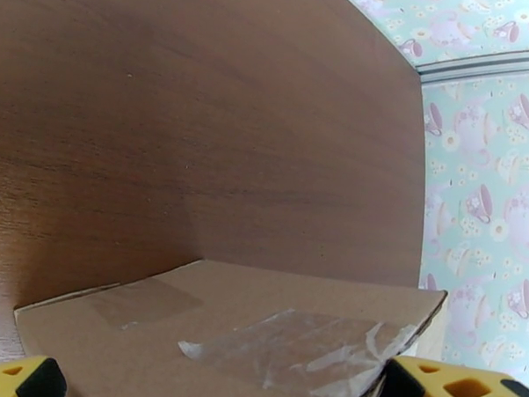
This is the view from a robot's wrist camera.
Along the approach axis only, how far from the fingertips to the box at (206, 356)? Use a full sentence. Ignoring sideways offset, the box is ahead of the fingertips along the gripper's pointing direction by 1.7 cm.
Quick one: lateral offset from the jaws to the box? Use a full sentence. The left/right gap between the gripper fingers and the box measures 0.8 cm left.
